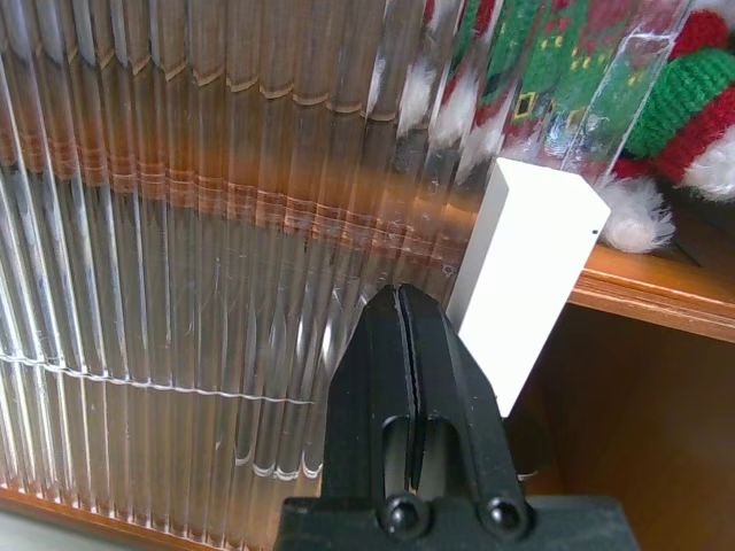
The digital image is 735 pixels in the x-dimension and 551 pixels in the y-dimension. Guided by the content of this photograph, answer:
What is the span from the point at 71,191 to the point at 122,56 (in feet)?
0.156

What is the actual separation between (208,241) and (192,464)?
13.8cm

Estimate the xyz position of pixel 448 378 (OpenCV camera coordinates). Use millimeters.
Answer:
(14, 17, 74)

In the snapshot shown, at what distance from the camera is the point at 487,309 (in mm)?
94

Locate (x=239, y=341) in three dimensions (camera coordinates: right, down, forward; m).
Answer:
(-0.044, 0.024, 0.163)

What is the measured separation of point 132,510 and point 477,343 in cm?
25.5

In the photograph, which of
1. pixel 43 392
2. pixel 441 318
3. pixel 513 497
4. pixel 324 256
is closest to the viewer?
pixel 513 497

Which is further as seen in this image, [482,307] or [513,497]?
[482,307]

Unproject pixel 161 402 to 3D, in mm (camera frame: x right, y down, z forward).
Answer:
(-88, 56, 199)

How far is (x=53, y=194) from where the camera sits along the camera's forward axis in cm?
14.0

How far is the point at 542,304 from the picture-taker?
94mm

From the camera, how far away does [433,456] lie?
0.232 feet

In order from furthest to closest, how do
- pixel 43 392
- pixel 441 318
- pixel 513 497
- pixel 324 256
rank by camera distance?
pixel 43 392, pixel 324 256, pixel 441 318, pixel 513 497

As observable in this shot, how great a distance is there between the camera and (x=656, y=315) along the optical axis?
0.180 metres

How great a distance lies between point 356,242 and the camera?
0.128 meters

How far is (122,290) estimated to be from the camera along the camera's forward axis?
0.527ft

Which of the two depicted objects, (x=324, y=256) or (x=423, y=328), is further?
(x=324, y=256)

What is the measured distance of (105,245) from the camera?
0.150 meters

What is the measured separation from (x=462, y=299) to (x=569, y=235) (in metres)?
0.026

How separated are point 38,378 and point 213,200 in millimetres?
138

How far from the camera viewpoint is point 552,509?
6.1 centimetres

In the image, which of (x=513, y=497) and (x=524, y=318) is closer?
(x=513, y=497)
